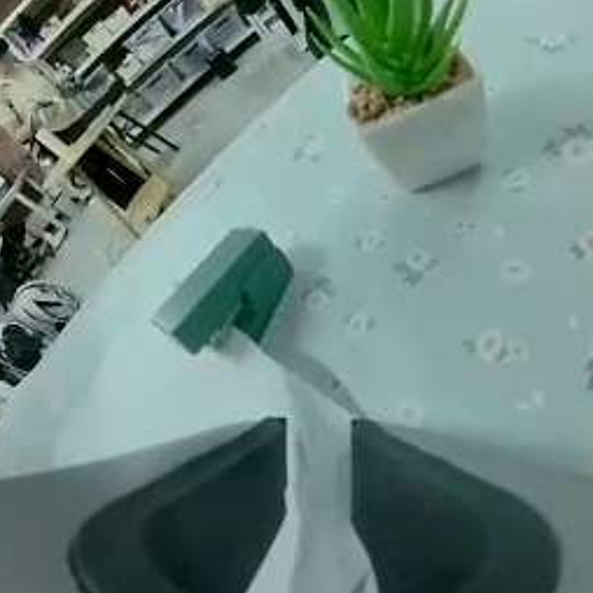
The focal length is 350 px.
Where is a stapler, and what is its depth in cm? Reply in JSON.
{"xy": [225, 288], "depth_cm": 14.3}
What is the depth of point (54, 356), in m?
0.273
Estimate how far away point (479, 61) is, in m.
0.185
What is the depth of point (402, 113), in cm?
12.0
